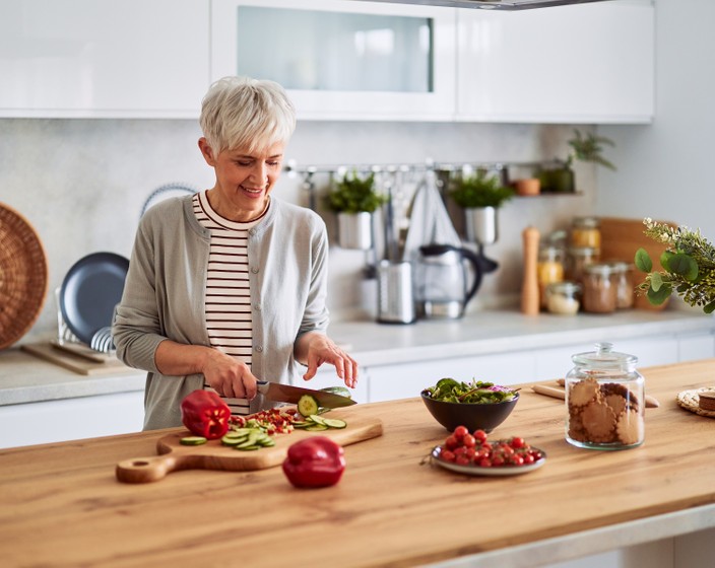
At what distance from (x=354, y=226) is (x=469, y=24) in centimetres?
82

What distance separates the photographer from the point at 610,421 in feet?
6.45

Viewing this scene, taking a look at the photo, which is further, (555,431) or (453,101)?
(453,101)

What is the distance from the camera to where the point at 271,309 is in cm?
232

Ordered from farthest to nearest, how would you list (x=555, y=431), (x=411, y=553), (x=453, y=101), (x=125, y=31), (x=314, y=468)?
(x=453, y=101) → (x=125, y=31) → (x=555, y=431) → (x=314, y=468) → (x=411, y=553)

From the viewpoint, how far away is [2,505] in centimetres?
166

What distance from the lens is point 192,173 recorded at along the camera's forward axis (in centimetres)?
364

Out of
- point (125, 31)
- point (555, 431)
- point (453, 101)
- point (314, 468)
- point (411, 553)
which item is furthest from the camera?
point (453, 101)

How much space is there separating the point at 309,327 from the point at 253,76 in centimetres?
124

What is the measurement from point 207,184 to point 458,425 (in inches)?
74.7

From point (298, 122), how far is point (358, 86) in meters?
0.31

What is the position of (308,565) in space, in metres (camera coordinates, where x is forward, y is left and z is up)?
(1.41, 0.07, -0.38)

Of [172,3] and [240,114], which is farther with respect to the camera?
[172,3]

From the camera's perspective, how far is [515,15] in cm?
379

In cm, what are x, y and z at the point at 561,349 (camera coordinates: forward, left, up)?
(373, -72, -23)

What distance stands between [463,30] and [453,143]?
0.56 metres

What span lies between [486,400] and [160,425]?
2.43ft

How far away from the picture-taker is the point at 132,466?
178cm

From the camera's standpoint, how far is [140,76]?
317 cm

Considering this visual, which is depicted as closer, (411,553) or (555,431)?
(411,553)

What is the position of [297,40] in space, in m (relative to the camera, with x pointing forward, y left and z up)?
(3.44, 0.20, 0.80)

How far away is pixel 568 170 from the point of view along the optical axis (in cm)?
432

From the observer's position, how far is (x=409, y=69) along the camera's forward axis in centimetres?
365
